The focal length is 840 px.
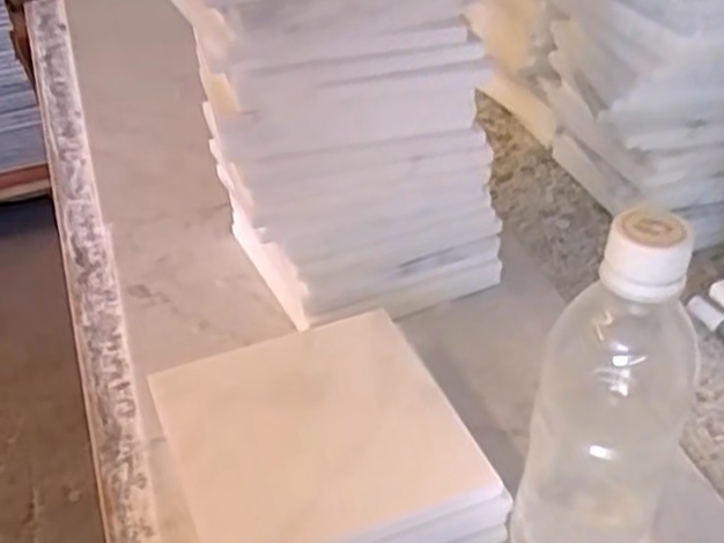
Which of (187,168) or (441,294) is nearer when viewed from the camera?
(441,294)

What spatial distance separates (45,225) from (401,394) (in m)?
1.800

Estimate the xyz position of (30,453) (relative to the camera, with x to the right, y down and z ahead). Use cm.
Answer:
(-61.4, 33.8, 155.3)

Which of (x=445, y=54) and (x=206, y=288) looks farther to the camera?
(x=206, y=288)

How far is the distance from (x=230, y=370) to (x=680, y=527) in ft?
0.878

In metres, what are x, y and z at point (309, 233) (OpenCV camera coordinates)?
(-0.033, -0.024, 0.539)

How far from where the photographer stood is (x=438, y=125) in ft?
1.674

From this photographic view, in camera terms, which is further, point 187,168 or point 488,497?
point 187,168

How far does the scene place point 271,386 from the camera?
0.484m

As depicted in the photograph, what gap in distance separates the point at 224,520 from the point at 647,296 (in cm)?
25.0

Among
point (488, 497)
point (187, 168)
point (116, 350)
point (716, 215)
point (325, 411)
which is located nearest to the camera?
point (488, 497)

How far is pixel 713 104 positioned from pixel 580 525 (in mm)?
350

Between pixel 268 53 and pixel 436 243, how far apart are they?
0.605 ft

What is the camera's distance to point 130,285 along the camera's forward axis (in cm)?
62.5

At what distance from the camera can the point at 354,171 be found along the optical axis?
503 mm

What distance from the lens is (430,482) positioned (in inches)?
17.05

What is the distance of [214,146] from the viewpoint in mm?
630

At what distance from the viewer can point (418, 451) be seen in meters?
0.452

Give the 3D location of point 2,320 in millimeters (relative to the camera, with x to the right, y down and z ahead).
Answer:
(-794, 110, 1872)

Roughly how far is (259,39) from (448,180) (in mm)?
149

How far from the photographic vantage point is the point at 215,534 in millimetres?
433

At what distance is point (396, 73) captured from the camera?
0.494 meters

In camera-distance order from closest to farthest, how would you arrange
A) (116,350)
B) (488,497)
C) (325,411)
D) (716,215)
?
1. (488,497)
2. (325,411)
3. (116,350)
4. (716,215)
